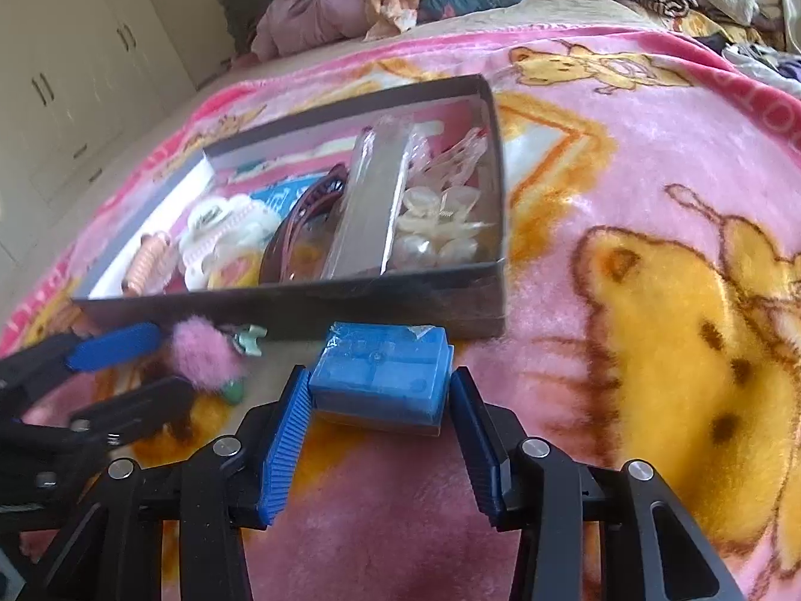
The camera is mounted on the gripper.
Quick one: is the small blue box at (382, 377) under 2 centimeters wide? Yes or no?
no

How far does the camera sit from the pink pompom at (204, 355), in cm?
about 14.4 centimeters

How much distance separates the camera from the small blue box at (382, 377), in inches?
about 4.3 inches

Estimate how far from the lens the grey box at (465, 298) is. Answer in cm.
about 12.5 centimeters

